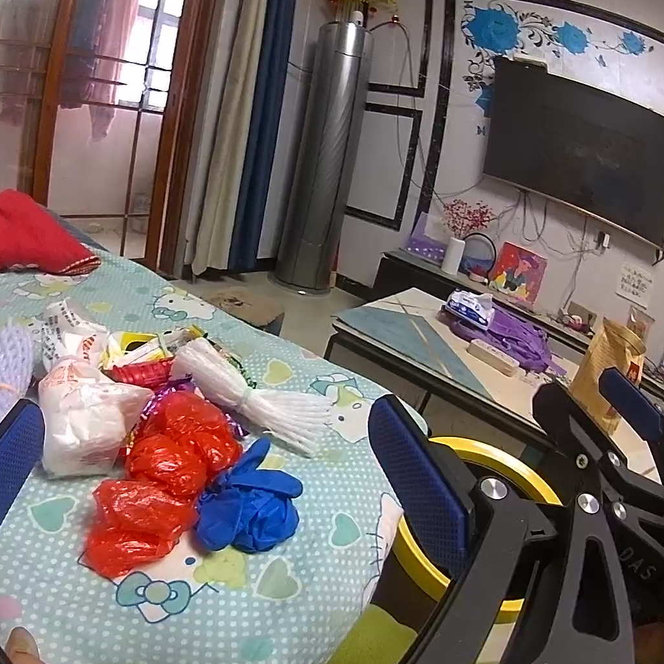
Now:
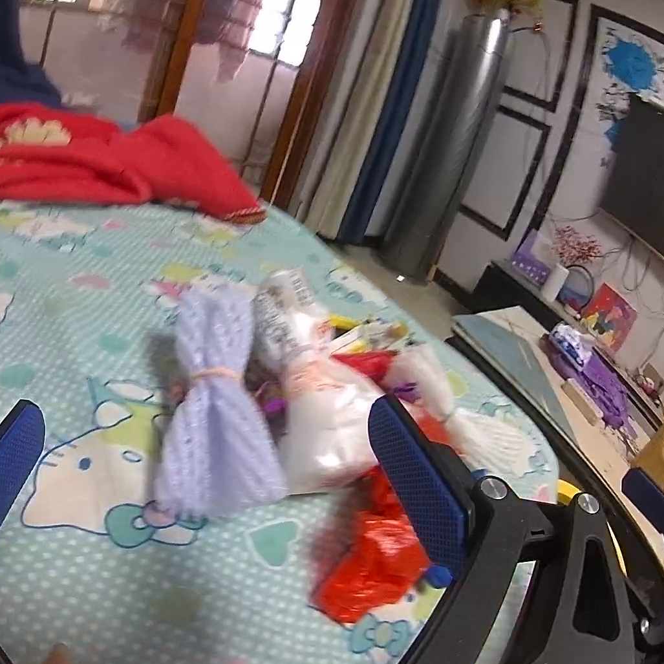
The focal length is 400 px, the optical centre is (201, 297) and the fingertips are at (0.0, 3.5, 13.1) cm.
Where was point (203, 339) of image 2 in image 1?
out of view
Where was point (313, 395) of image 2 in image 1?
[49, 389]
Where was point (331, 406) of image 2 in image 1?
[59, 395]
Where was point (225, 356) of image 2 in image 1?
[4, 375]
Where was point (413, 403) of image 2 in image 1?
[186, 391]
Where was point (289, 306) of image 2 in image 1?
[63, 330]
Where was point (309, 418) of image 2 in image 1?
[47, 407]
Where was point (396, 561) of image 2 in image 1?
[136, 519]
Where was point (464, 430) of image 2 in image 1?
[261, 408]
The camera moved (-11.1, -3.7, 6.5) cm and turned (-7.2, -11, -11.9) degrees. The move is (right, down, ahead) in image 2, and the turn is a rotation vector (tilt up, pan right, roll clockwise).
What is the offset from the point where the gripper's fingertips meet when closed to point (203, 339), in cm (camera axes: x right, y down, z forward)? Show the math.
Match in image 1: out of view, so can't triangulate
Estimated depth ≈ 23.9 cm
Right of the camera = (x - centre x) × depth / focal length = (203 - 201) × 23.9 / 400 = 0.1 cm
Down from the camera = (y - centre y) × depth / focal length = (339 - 297) × 23.9 / 400 = 2.5 cm
From the fingertips = (right, down, depth) - fingertips = (0.1, 2.5, 23.9) - (0.0, 3.5, 13.1) = (0.1, -1.0, 10.8) cm
Would the fingertips close on that exact spot? no
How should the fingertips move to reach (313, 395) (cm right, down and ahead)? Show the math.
Match in image 1: (49, 389)
Lens distortion: too large to triangulate
Estimated depth ≈ 19.0 cm
Right of the camera ≈ 5.6 cm
Down from the camera ≈ 4.9 cm
From the fingertips = (right, down, depth) - fingertips = (5.6, 4.9, 19.0) - (0.0, 3.5, 13.1) = (5.6, 1.4, 5.9) cm
Would the fingertips close on that exact spot? no
